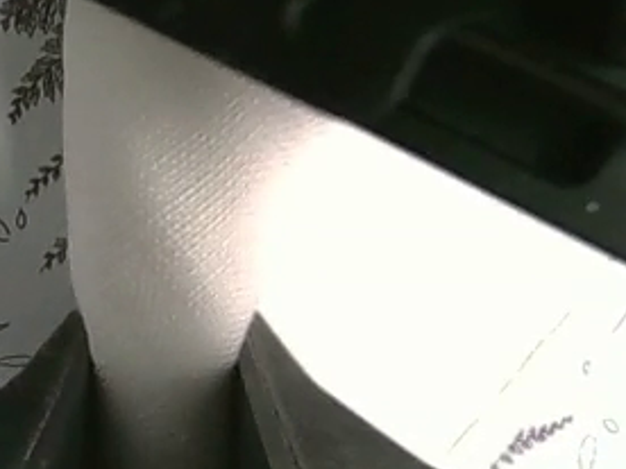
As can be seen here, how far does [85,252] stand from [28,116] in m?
0.032

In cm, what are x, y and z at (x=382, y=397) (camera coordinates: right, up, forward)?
(1.3, -3.1, 17.5)

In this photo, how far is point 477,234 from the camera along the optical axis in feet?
0.576

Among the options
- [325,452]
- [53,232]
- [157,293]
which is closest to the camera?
[325,452]

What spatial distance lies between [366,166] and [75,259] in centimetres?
5.8

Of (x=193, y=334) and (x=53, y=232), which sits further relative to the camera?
(x=53, y=232)

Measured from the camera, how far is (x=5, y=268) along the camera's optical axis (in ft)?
0.472

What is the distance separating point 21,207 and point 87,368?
40 mm

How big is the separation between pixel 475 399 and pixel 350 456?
0.337 feet

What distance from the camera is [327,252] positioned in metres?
0.161

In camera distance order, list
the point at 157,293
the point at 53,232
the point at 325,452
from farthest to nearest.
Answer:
the point at 53,232 → the point at 157,293 → the point at 325,452

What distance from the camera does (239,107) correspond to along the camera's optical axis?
0.116 metres

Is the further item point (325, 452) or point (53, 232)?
point (53, 232)

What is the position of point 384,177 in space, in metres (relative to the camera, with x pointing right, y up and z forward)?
(0.012, 0.010, 0.163)

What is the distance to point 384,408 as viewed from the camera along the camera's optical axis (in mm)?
176

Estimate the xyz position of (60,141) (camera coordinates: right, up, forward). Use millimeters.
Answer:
(-42, 15, 144)

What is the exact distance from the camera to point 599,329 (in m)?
0.197

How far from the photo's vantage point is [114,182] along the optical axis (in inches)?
4.65

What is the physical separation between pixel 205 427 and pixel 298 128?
4.4cm

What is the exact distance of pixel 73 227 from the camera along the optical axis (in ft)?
0.408

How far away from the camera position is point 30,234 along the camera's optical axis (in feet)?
0.474

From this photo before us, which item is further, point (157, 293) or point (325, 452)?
point (157, 293)
